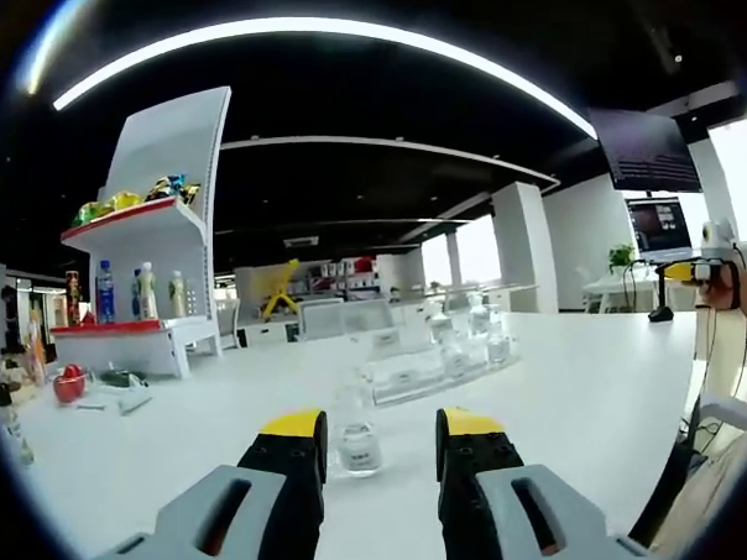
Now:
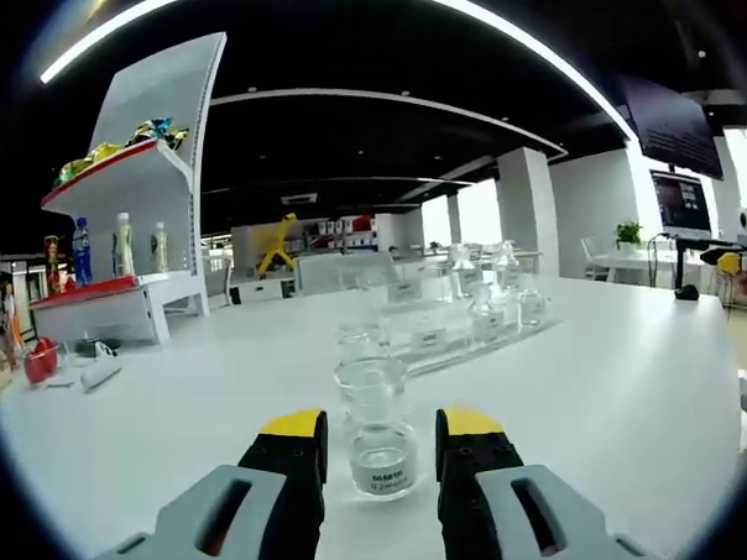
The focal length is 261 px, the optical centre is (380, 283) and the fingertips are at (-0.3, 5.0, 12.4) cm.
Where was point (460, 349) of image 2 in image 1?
[432, 384]
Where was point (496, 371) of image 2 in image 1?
[466, 400]
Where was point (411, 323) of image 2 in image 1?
[392, 365]
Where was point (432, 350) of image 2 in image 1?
[408, 385]
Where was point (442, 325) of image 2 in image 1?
[414, 367]
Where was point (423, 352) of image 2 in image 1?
[401, 387]
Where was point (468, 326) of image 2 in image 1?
[436, 368]
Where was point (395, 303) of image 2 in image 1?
[378, 350]
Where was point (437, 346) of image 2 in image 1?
[412, 383]
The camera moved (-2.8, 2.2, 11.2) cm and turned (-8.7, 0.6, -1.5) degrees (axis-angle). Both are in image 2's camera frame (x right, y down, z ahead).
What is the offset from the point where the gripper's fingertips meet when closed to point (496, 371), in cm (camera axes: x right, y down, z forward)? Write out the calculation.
In image 1: (466, 400)
Lens distortion: too large to triangulate
Depth by eye ≈ 28.6 cm
Right of the camera ≈ 14.3 cm
Down from the camera ≈ 10.8 cm
From the fingertips = (right, down, depth) - fingertips = (14.3, 10.8, 28.6) - (-0.3, 5.0, 12.4) = (14.6, 5.8, 16.2) cm
Is that point where the fingertips would close? no
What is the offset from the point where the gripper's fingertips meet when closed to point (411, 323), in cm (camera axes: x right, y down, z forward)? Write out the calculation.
In image 1: (392, 365)
Lens distortion: small
Corrected for the turn = (392, 365) rotated by (8.7, -0.6, 1.5) degrees = (387, 323)
Parallax in x = 387 - 411 = -24 px
Pixels from centre = 387 - 380 = 7 px
Depth = (focal length · move right - pixels from centre · move ahead) / parallax = (261 · (-2.8) - 7 · 11.2) / (-24) = (-730.8 - 78.4) / (-24) = -809.2 / (-24) = 33.7 cm
Right of the camera = (x - centre x) · depth / focal length = (411 - 380) · 33.7 / 261 = 4.0 cm
Down from the camera = (y - centre y) · depth / focal length = (323 - 283) · 33.7 / 261 = 5.2 cm
From the fingertips = (right, down, depth) - fingertips = (4.0, 5.2, 33.7) - (-0.3, 5.0, 12.4) = (4.3, 0.2, 21.3) cm
Is that point where the fingertips would close? no
